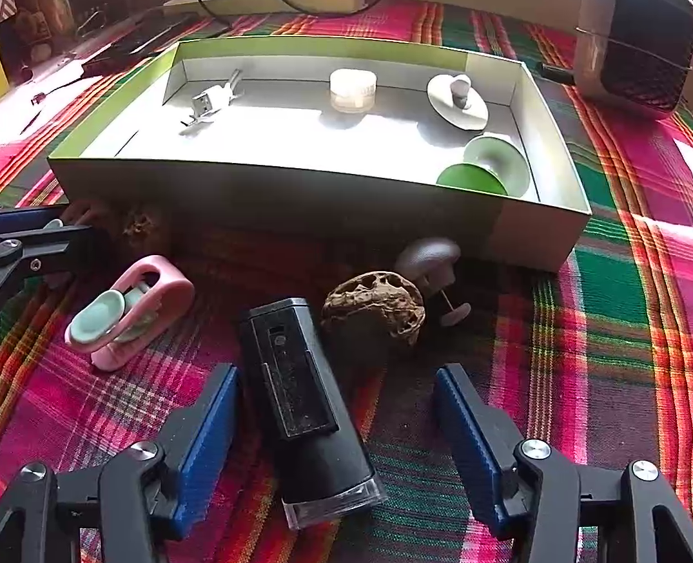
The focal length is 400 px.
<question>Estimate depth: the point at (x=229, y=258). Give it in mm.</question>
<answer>155 millimeters</answer>
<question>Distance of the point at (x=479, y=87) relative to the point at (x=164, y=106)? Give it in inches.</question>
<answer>8.4 inches</answer>
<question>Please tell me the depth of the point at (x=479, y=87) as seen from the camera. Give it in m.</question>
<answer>0.226 meters</answer>
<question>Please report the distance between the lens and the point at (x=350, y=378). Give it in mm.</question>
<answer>127 millimeters</answer>
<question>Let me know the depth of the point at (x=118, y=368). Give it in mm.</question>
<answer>125 millimeters</answer>
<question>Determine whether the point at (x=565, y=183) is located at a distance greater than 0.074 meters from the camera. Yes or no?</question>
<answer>Yes</answer>
